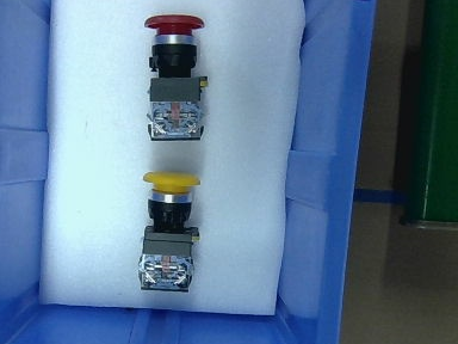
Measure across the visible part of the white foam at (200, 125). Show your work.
Actual size: about 16.8 cm
Edges: (49, 119), (292, 130)
Size in the image = sqrt((292 - 49)^2 + (130 - 119)^2) = 243 px
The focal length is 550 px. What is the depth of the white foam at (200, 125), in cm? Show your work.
Depth = focal length * actual size / size in the image = 550 * 16.8 / 243 = 38.0 cm
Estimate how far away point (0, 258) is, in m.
0.314
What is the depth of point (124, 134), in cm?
38.5
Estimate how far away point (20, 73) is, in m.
0.326
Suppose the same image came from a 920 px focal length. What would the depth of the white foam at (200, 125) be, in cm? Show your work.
Depth = focal length * actual size / size in the image = 920 * 16.8 / 243 = 63.6 cm
